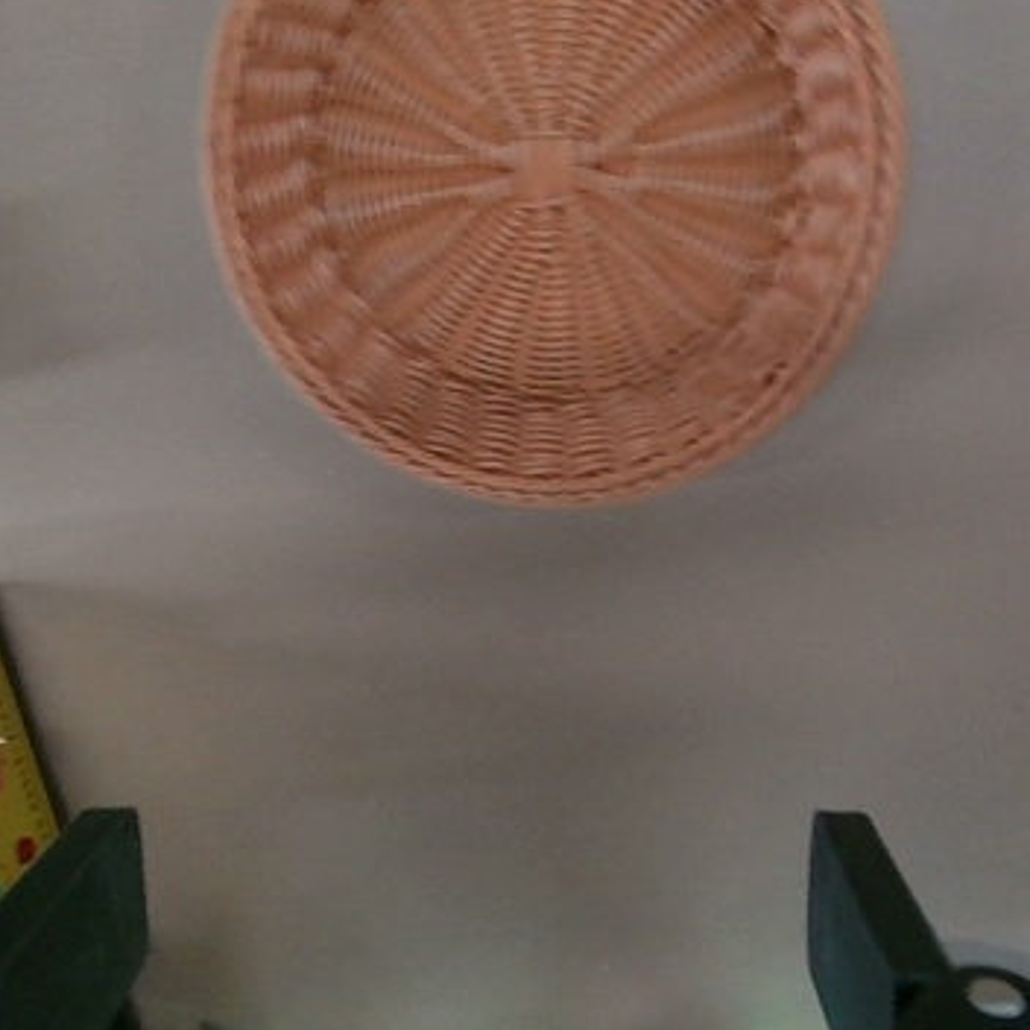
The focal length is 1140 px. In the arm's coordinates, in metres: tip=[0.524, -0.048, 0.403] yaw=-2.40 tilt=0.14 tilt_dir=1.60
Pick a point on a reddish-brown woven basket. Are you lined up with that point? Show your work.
Reddish-brown woven basket: at (557, 136)
Where the gripper would land: (614, 354)
Error right in the image: about -0.026 m
Error up in the image: about 0.100 m
Image right, in the arm's axes = (cos(yaw), sin(yaw)) = (cos(-2.40), sin(-2.40)) = (-0.737, -0.675)
Image up, in the arm's axes = (-sin(yaw), cos(yaw)) = (0.675, -0.737)
Move = error right * image right + error up * image up = -0.026 * (-0.737, -0.675) + 0.100 * (0.675, -0.737) = (0.087, -0.056) m
Target = tip + move = (0.524, -0.048) + (0.087, -0.056) = (0.611, -0.104) m
Length of the move = sqrt(0.087^2 + (-0.056)^2) = 0.103 m
Lined up (within 0.02 m)? 0.103 >= 0.02, so no
